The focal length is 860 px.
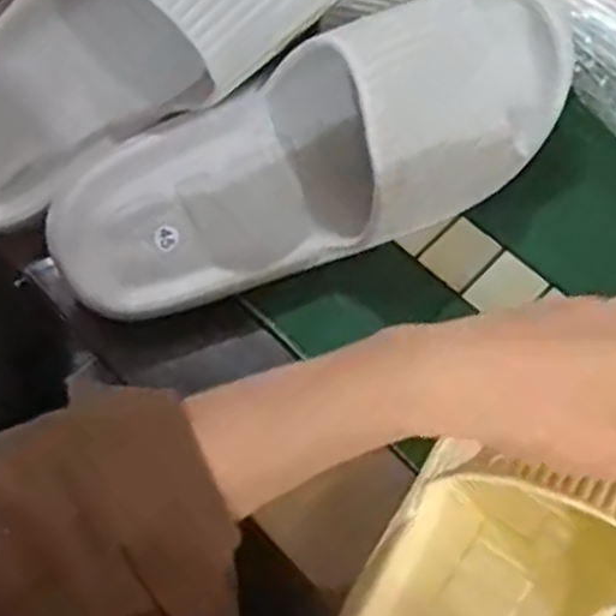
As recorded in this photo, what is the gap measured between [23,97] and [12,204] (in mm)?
59

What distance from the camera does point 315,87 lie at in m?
0.42

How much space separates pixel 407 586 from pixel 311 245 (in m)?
0.17

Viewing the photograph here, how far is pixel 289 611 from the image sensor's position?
0.50 meters

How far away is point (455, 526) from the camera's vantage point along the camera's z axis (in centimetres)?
39.3

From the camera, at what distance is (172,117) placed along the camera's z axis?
1.428 ft

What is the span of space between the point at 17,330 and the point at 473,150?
0.45m

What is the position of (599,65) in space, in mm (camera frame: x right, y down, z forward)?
(165, -138, 476)

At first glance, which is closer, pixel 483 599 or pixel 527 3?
pixel 483 599

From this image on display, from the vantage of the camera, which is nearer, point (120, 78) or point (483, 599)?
point (483, 599)

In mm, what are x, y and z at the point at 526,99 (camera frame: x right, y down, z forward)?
(116, -111, 448)

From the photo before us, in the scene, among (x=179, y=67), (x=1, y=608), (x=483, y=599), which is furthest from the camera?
(x=179, y=67)

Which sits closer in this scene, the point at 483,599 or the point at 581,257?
the point at 483,599

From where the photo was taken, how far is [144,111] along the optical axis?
44.6cm

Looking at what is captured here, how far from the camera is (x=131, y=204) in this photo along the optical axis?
16.71 inches

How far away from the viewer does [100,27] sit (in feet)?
1.39

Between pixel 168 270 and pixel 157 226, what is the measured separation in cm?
2.5

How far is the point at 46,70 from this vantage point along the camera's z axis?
43.5 centimetres

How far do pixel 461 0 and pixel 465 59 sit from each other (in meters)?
0.03

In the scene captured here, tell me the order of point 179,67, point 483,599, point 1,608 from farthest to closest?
1. point 179,67
2. point 483,599
3. point 1,608

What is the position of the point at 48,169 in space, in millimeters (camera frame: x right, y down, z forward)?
(-141, -76, 461)

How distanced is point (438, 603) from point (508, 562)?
0.04 m

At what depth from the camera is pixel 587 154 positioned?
0.48m
